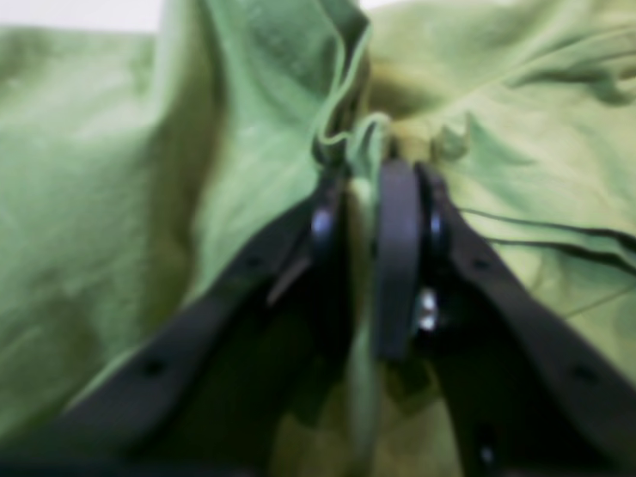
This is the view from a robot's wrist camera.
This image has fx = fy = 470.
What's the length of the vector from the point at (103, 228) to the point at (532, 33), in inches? Approx. 7.6 in.
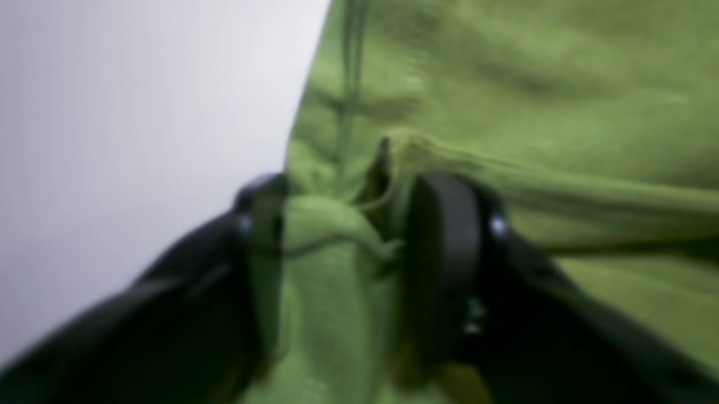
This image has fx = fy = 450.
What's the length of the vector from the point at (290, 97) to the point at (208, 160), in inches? Approx. 1.2 in.
